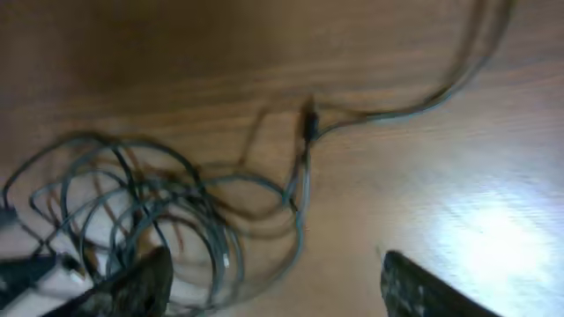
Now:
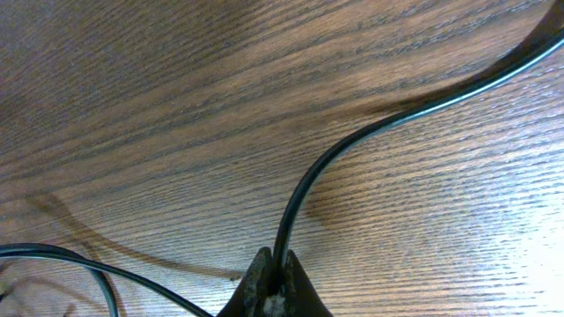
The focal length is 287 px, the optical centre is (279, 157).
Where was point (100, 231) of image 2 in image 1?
[150, 158]
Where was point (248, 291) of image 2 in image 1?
on the gripper
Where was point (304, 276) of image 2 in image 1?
on the gripper
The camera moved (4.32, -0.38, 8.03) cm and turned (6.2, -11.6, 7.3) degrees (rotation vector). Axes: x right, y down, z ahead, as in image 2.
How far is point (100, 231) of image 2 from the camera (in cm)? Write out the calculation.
Same point in image 1: (150, 158)
Lens distortion: small
Corrected for the turn = (150, 158) rotated by (-6.2, 11.6, -7.3) degrees = (217, 200)
Shift in x = 217 − 100 = 117 px
Pixels from centre = 217 − 279 = -62 px
Depth = (focal length × move right − pixels from centre × move ahead) / shift = (287 × 4.32 − (-62) × 8.03) / 117 = (1239.84 − (-497.86)) / 117 = 1737.7 / 117 = 14.9 cm
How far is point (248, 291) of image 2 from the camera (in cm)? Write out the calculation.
Same point in image 1: it moves with the camera, so can't triangulate
Estimated depth ≈ 6.4 cm
